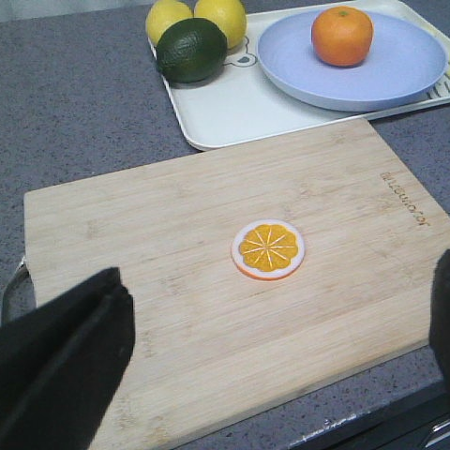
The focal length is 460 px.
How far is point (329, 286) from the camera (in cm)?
33.8
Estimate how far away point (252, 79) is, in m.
0.549
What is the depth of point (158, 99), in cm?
51.4
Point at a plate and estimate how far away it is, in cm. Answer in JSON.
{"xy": [404, 63], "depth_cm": 57.9}
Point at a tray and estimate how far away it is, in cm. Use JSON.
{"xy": [232, 108], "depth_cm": 50.7}
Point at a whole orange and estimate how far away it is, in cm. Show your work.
Pixel: (342, 28)
Edges: (311, 36), (372, 36)
Size in pixels = 372 − 311 = 61 px
Actual size ≈ 7.1 cm
Distance = focal length × actual size / size in pixels = 460 × 7.1 / 61 = 53.5 cm
